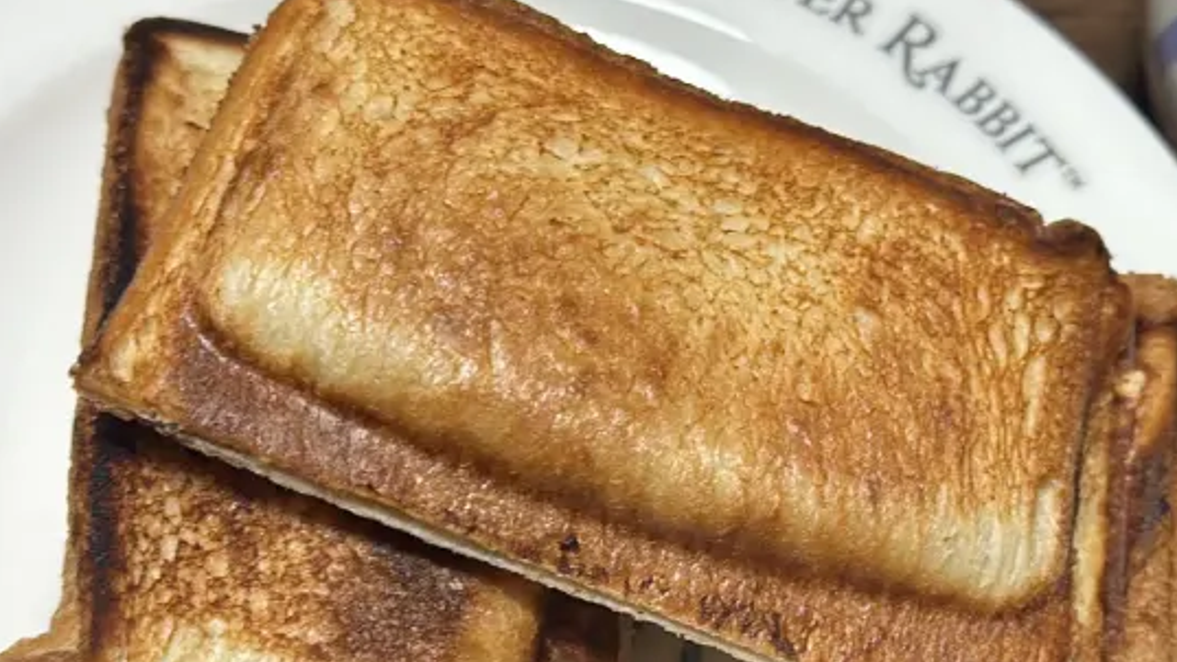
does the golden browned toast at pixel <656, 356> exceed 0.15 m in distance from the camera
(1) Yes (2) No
1

